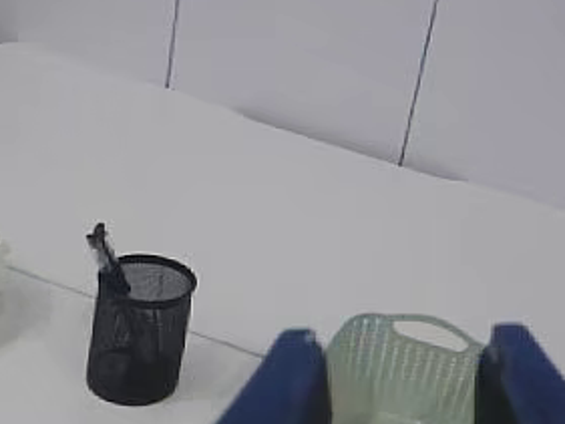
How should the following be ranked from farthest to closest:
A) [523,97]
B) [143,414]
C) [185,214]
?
[523,97] > [185,214] > [143,414]

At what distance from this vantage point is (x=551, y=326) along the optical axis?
1.108m

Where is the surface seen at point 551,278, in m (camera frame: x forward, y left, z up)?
(1.213, -0.336, -0.084)

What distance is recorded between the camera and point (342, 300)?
1.098m

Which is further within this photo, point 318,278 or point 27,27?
point 27,27

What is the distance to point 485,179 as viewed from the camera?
1431 mm

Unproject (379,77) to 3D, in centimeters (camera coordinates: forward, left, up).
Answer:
(143.6, -14.1, 19.8)

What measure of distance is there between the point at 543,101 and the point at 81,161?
2.065ft

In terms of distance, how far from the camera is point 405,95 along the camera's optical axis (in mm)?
1429

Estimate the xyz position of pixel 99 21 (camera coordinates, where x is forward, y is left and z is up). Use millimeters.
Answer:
(1612, 289, 306)

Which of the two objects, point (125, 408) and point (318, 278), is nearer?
point (125, 408)

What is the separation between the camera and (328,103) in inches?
58.67

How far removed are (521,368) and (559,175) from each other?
133.3cm

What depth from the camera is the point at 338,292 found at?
1.110 m

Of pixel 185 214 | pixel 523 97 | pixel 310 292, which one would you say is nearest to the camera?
pixel 310 292

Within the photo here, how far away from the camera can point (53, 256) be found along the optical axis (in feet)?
3.621

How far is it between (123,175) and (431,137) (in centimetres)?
44.6

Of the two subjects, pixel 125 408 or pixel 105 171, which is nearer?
pixel 125 408

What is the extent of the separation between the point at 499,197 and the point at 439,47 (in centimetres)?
23.7

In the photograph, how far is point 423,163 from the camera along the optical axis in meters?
1.463

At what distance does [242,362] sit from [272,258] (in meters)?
0.214

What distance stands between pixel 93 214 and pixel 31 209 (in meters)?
0.068

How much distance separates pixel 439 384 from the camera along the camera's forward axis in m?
0.901
